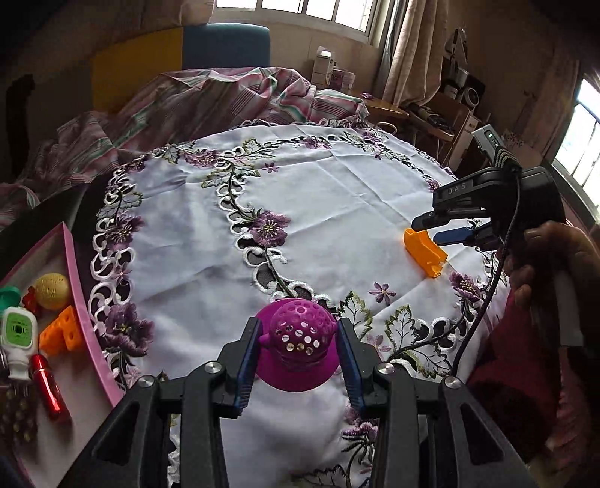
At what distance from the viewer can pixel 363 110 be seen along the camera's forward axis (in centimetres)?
57.8

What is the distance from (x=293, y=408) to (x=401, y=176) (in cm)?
45.5

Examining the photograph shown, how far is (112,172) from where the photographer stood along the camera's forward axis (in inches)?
12.03

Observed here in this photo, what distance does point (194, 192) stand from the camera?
0.952ft

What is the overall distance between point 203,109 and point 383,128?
2.654 feet

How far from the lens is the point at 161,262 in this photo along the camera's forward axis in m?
0.210

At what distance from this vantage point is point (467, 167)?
165.9 centimetres

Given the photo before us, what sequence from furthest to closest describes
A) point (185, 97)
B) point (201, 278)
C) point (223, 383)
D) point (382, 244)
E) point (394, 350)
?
point (185, 97), point (382, 244), point (201, 278), point (394, 350), point (223, 383)

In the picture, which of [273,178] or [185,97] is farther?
[185,97]

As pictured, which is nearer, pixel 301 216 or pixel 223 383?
pixel 223 383

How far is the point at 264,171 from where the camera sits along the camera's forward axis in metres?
0.347

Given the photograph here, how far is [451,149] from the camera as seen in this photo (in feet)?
4.878

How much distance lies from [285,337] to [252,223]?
0.190 metres

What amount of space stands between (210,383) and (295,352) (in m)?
0.043

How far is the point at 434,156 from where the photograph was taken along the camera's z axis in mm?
1524

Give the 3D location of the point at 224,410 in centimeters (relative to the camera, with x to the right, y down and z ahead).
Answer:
(-2.4, 4.9, 6.2)

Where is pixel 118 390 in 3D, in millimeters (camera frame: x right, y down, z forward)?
(-142, 101, 120)

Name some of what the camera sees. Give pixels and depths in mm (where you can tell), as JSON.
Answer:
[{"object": "orange perforated block", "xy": [62, 334]}, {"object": "red tube", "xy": [47, 387]}, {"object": "pink-rimmed box", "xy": [81, 300]}, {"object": "purple perforated dome-shaped toy", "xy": [300, 349], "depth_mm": 99}, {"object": "black cable", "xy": [482, 311]}, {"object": "yellow ball", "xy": [53, 291]}]
